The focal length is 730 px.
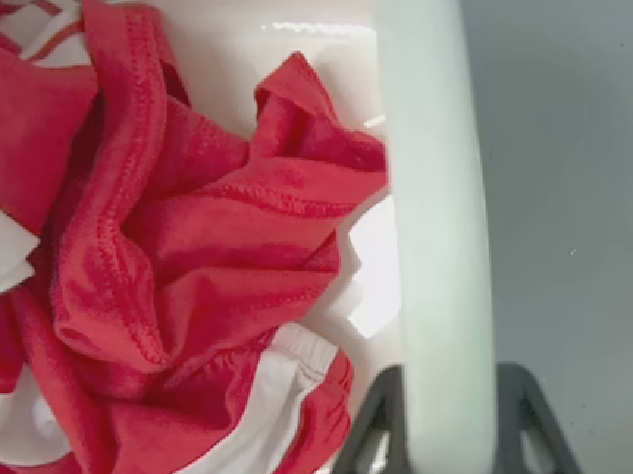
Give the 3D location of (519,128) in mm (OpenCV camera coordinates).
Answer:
(125, -68, 449)

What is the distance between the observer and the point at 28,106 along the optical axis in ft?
0.778

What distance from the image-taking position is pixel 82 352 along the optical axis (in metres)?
0.230

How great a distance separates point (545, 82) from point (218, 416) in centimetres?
30.2

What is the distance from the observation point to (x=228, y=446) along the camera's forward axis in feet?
0.790

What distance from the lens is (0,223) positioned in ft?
0.739

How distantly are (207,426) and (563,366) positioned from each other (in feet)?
0.954

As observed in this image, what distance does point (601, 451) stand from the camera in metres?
0.453

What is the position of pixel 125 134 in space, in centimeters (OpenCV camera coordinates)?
(-5.7, -3.0, 24.2)

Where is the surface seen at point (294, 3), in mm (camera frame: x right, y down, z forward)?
(-6, -76, 256)

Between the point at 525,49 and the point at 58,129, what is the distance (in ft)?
0.967

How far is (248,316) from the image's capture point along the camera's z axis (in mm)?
246

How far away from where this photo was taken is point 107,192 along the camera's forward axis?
235 mm

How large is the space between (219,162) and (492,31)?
0.837 ft

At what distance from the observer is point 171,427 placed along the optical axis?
23.5cm

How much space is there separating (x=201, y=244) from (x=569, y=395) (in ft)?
1.003

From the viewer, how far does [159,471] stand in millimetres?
237

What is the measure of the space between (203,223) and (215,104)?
5.1 cm
